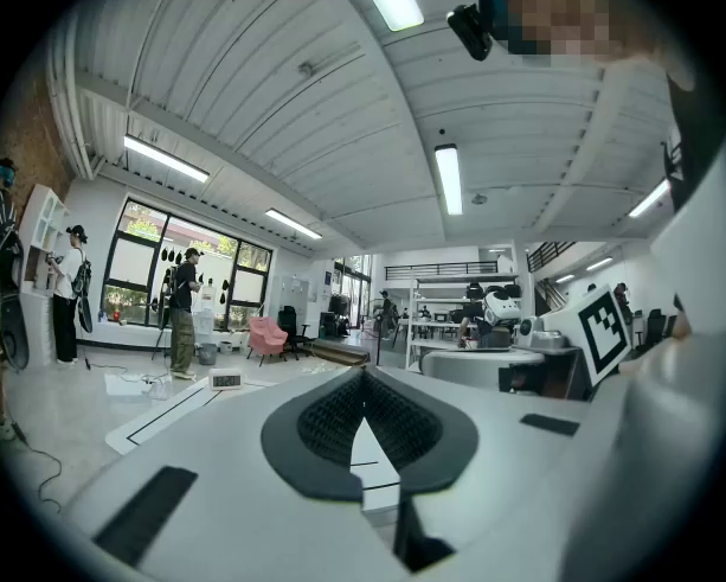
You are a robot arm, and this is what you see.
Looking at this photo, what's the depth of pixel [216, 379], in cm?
54
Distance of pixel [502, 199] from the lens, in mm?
2166
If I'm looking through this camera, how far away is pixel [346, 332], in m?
5.64
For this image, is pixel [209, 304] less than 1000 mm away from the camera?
no
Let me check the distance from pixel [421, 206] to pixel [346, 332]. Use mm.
4278
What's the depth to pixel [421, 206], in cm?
269
